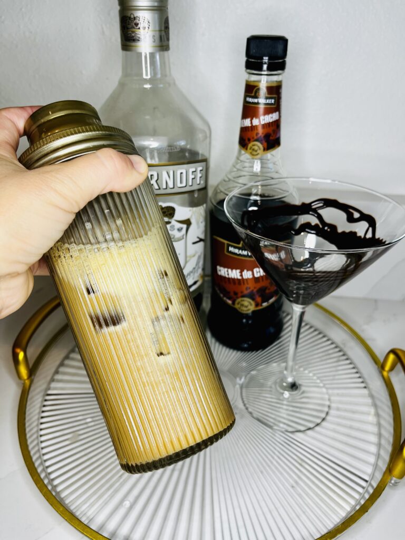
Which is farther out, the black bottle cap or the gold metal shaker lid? the black bottle cap
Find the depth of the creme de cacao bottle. approx. 54.6 centimeters
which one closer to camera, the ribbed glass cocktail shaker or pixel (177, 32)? the ribbed glass cocktail shaker
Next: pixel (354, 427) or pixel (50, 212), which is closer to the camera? pixel (50, 212)
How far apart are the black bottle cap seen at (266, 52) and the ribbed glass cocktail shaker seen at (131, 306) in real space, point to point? approx. 22.1 centimeters
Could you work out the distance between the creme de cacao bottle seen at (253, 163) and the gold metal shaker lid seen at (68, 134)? approx. 20.9 centimeters
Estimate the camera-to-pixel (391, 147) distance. approx. 60.4 centimeters
